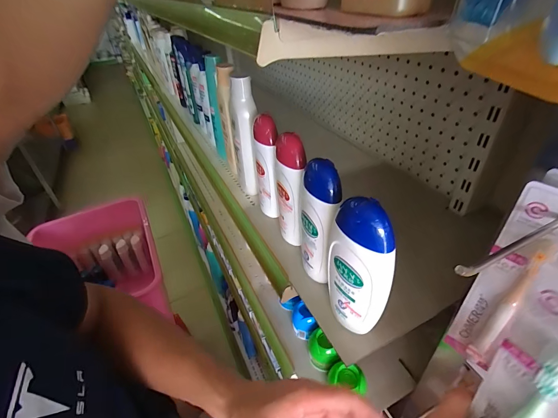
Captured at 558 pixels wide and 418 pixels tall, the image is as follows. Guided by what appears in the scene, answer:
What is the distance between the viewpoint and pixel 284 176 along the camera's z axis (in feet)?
1.344

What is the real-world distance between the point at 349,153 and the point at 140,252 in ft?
2.920

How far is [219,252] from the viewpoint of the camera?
121.5 centimetres

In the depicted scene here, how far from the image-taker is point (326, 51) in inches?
9.73

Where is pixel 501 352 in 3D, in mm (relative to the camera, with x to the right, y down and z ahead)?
(153, 99, 207)

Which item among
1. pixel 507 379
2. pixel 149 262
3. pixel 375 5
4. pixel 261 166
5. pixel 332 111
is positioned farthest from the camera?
pixel 149 262

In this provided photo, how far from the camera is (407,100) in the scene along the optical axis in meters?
0.567

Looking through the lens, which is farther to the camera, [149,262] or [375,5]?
[149,262]

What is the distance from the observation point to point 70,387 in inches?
9.07

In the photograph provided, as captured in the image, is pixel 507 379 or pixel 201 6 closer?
pixel 507 379

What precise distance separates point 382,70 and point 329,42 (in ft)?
1.355

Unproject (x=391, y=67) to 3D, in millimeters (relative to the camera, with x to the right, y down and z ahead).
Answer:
(215, -271, 573)

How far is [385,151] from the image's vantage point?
0.660 m

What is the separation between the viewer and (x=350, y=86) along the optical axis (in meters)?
0.697

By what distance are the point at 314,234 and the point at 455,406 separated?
205mm

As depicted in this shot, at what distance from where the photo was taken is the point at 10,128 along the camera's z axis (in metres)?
0.254

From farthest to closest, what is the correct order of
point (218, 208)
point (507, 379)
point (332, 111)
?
point (218, 208), point (332, 111), point (507, 379)

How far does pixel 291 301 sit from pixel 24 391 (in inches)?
20.32

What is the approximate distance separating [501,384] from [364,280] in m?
0.124

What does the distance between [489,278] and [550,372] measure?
13.1 cm

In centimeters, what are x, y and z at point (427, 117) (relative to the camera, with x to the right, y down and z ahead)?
(26.8, -16.4, 53.8)

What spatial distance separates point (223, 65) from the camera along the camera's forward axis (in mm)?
541

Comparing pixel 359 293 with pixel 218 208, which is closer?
pixel 359 293
